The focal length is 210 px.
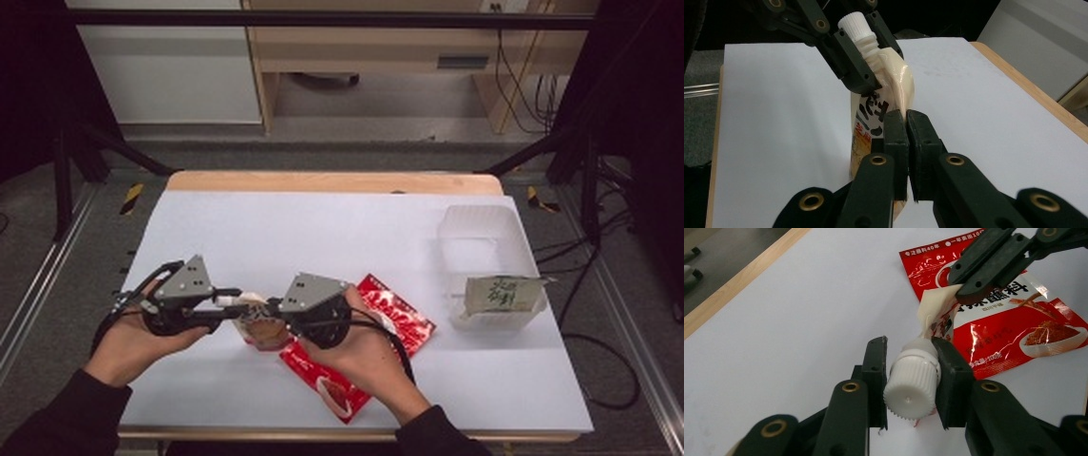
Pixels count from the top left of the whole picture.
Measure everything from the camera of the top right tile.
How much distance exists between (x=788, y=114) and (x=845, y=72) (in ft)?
0.581

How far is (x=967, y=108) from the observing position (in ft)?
1.107

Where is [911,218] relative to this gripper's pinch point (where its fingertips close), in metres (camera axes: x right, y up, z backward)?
(0.017, -0.098, -0.092)

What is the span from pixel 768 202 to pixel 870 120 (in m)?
0.141

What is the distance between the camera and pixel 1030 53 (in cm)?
128.4

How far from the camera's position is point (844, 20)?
12.3 centimetres

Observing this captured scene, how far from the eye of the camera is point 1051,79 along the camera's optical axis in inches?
48.26

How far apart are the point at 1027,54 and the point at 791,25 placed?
5.118ft

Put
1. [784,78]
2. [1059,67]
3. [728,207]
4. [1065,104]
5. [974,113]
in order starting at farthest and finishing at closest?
[1065,104] → [1059,67] → [974,113] → [784,78] → [728,207]

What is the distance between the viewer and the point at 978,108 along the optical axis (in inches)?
13.49

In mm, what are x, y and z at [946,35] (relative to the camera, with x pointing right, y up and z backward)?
(421, 542, -1426)

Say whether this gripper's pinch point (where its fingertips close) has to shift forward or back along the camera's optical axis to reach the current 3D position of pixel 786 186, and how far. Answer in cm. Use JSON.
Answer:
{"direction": "forward", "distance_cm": 9.3}

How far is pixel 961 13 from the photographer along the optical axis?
129.0 cm

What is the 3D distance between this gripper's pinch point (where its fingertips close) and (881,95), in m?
0.020

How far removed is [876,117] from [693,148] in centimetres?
109.1

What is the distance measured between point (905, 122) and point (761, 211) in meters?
0.171

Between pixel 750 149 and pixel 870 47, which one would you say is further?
pixel 750 149

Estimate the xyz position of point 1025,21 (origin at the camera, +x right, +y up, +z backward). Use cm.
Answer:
(85.7, 56.8, -125.6)

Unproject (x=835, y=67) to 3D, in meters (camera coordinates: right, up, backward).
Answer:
(-0.031, 0.028, -0.126)

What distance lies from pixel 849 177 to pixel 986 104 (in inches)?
10.34

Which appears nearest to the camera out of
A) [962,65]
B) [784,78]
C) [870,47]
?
[870,47]

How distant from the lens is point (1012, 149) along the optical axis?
0.294m

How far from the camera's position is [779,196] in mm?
198

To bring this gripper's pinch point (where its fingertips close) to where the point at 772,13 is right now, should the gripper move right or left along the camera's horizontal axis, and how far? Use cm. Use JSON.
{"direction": "left", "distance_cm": 6.3}

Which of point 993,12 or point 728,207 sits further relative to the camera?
point 993,12

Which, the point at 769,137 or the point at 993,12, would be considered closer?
the point at 769,137

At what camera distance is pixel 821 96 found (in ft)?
0.979
